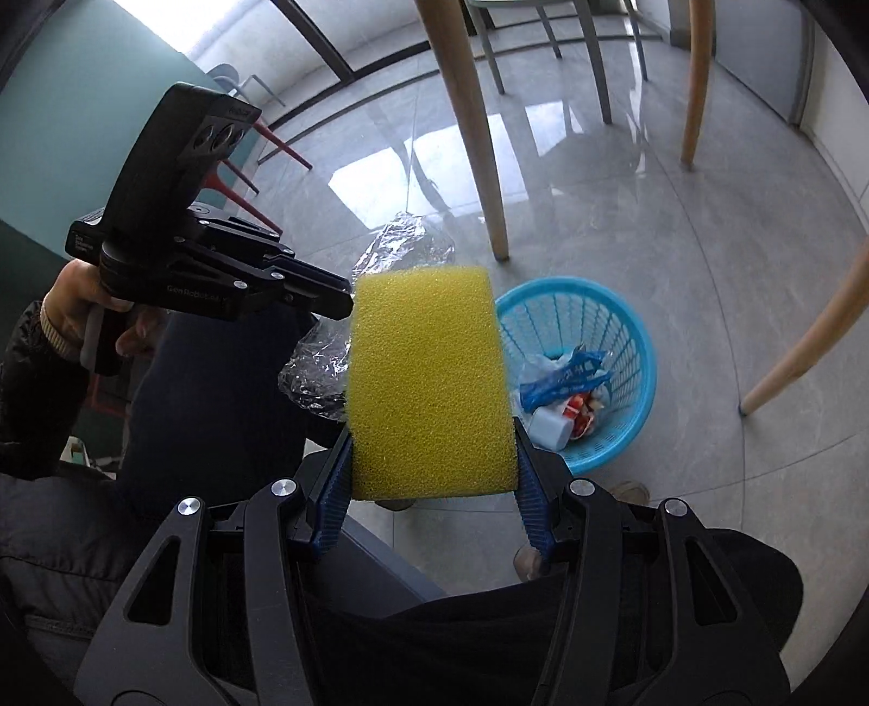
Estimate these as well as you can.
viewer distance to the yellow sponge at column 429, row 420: 10.3 centimetres
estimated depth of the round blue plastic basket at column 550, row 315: 51.1 centimetres
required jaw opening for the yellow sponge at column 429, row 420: 5.2 centimetres
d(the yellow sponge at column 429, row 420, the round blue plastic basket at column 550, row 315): 45.4 centimetres
